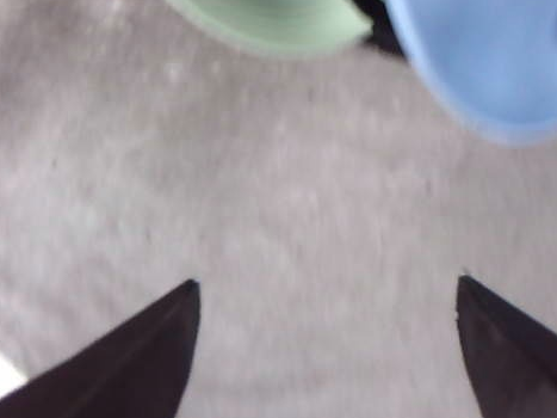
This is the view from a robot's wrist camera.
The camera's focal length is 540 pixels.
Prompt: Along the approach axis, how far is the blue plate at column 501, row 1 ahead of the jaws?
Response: 15.7 centimetres

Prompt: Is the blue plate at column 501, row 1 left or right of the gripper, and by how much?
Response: 8.1 centimetres right

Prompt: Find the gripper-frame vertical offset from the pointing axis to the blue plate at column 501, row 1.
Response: 5.3 centimetres up

